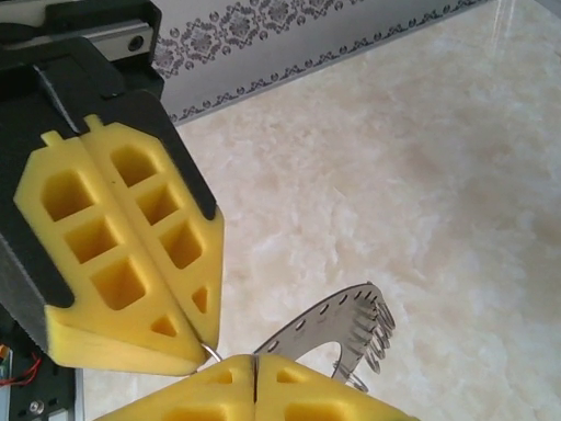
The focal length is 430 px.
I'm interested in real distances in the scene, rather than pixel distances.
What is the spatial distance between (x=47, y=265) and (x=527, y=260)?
0.443 meters

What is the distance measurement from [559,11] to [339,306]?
2.161ft

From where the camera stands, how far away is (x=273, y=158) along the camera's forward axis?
0.561 metres

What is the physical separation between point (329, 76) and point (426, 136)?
176mm

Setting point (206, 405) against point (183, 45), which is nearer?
point (206, 405)

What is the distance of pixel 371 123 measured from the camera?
0.560 m

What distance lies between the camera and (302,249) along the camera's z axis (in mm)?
479

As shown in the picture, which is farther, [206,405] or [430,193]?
[430,193]

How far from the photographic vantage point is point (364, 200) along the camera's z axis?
498 millimetres

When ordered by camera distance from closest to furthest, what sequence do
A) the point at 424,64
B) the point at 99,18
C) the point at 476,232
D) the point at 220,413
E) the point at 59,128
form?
1. the point at 220,413
2. the point at 59,128
3. the point at 99,18
4. the point at 476,232
5. the point at 424,64

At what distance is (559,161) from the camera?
47.6 cm

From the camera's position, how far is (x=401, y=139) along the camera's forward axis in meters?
0.536

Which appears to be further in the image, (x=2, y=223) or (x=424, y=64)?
(x=424, y=64)

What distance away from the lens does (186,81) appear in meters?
0.661

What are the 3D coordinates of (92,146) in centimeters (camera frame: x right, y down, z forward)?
(-4.5, -1.5, 10.0)

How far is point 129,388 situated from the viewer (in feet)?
1.404

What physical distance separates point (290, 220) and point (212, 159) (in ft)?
0.506

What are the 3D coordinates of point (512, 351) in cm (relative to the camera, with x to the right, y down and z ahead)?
(20.1, 12.2, 38.3)

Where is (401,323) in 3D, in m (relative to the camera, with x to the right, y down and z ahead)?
(0.114, 0.107, 0.413)

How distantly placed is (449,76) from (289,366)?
22.80 inches

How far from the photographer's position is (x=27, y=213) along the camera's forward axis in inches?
3.41

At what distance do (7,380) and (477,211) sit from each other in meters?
0.535

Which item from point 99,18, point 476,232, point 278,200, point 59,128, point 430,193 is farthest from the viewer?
point 278,200
